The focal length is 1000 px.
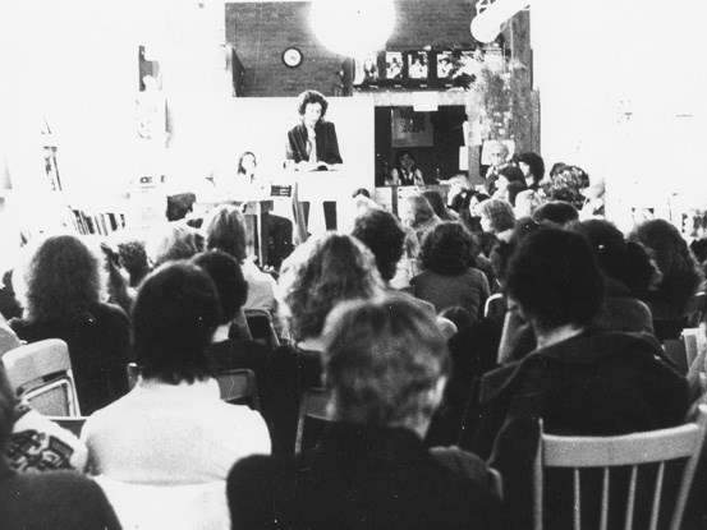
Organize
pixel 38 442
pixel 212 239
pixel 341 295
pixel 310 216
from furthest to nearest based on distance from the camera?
pixel 310 216
pixel 212 239
pixel 341 295
pixel 38 442

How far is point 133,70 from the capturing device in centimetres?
974

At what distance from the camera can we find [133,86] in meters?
9.73

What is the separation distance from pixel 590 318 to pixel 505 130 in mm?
10019

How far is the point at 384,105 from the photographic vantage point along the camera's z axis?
13.7m

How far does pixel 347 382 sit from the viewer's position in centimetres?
162

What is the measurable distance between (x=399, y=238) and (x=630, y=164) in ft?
14.9

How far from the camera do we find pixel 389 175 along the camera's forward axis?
14690 millimetres

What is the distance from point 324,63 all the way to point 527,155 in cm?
469

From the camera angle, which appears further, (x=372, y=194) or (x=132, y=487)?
(x=372, y=194)

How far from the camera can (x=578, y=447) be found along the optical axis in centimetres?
192

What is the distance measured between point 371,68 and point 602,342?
11.7m

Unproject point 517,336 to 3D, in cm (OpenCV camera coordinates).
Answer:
(49, 21, 299)

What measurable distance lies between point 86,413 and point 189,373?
4.31 ft

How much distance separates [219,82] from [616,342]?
11.7m

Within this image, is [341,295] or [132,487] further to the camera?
[341,295]

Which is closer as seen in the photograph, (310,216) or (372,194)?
(310,216)

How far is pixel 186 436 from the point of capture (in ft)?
6.61

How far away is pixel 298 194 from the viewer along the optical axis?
7.63 meters

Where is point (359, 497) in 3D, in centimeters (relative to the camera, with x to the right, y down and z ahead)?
(1, 36, 155)

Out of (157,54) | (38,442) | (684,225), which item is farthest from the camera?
(157,54)

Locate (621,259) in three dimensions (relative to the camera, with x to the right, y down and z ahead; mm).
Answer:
(964, -18, 3580)

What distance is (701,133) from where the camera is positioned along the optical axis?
23.2ft
